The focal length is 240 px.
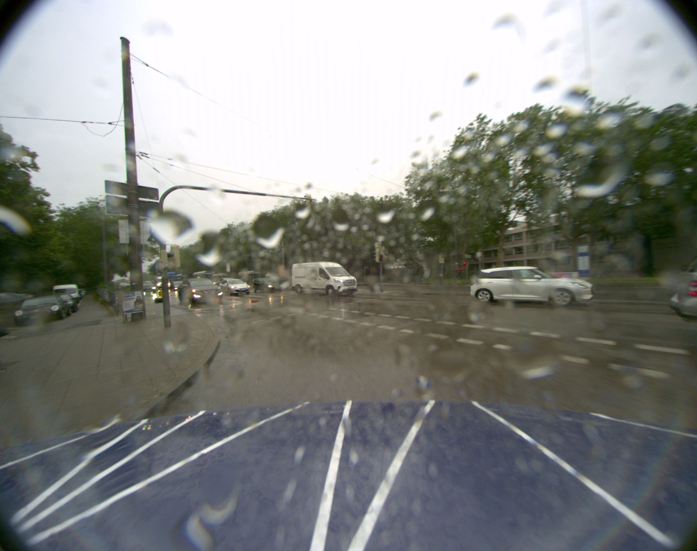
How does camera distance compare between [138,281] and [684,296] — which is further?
[138,281]

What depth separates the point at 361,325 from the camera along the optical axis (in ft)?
25.9

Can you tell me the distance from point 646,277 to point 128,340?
1268 centimetres

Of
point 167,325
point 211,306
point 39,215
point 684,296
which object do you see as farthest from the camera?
point 39,215

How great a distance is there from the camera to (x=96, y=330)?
949 cm

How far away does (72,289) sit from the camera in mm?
31188

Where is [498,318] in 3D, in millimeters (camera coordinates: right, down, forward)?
(5949, 1588, 9775)

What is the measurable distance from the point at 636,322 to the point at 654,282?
2.50 ft

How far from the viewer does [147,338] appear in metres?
7.71

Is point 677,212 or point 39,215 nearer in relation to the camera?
point 39,215

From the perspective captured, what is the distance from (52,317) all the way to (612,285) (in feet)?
76.0

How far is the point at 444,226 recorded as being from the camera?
126ft

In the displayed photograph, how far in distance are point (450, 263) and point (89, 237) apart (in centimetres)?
8352

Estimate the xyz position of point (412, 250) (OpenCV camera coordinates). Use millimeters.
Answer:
(18678, -8273, 73390)

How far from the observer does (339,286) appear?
15897mm

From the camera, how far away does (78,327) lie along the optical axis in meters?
10.9

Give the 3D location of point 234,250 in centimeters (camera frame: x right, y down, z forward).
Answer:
(-3545, -856, 7534)

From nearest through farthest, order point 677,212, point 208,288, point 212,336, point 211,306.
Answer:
point 212,336 → point 211,306 → point 208,288 → point 677,212

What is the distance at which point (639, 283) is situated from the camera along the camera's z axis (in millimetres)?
4541

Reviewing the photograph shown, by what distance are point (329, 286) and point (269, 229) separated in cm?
6071

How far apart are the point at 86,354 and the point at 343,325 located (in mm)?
6712

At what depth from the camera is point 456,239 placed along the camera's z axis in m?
35.0

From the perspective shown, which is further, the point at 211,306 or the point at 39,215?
the point at 39,215
